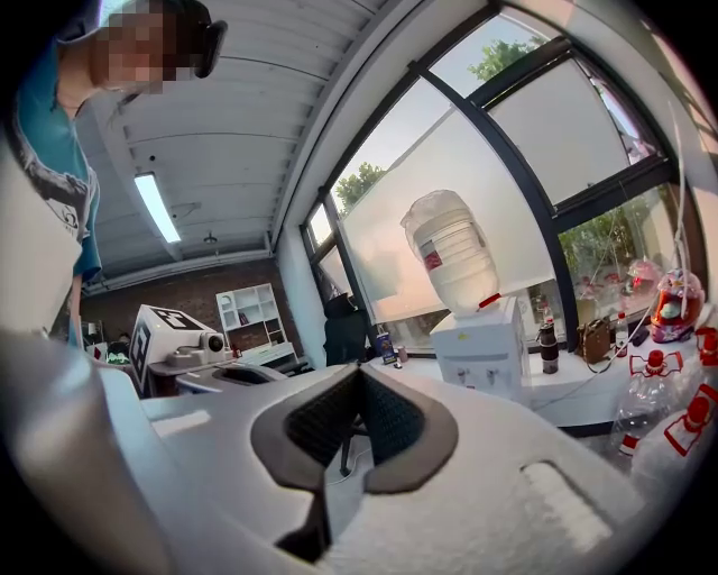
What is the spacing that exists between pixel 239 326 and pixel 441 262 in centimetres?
320.3

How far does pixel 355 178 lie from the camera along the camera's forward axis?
163.7 cm

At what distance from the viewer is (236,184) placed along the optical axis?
1.66 meters

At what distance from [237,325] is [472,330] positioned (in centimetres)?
327.1

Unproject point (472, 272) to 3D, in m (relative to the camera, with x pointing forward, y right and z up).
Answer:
(0.494, 0.368, 0.035)

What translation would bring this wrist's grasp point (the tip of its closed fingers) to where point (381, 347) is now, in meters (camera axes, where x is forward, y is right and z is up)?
(1.435, 0.215, -0.559)

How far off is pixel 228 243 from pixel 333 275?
2.25 metres

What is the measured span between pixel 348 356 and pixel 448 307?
94.8cm

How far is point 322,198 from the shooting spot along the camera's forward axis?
2.06 m

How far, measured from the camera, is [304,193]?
81.47 inches

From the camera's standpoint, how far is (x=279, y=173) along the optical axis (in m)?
1.82

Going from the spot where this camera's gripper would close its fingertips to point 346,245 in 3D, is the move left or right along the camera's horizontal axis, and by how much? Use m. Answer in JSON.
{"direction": "left", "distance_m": 0.155}

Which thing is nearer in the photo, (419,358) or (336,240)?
(419,358)

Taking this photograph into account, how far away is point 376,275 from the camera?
1.71 metres

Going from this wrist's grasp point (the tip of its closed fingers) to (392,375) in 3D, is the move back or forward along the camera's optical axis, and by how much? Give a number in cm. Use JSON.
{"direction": "back", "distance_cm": 2.2}

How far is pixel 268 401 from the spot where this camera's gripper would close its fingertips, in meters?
0.06

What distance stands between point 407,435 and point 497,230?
1.16 m

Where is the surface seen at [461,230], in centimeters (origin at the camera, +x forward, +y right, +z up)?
(50.5, 34.0, 17.5)

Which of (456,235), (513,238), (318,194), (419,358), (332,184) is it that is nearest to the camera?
(456,235)

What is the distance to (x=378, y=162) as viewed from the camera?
1358mm

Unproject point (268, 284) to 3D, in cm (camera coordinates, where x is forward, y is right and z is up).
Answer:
(304.3, -176.5, -3.0)

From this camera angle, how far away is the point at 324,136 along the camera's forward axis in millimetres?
1325

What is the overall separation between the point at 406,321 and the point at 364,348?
596 mm

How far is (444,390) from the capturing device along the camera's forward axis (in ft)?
0.21

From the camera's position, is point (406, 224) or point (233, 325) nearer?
point (406, 224)

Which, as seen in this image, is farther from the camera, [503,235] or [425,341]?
[425,341]

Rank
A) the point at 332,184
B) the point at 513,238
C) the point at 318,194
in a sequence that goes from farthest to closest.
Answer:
the point at 318,194 > the point at 332,184 > the point at 513,238
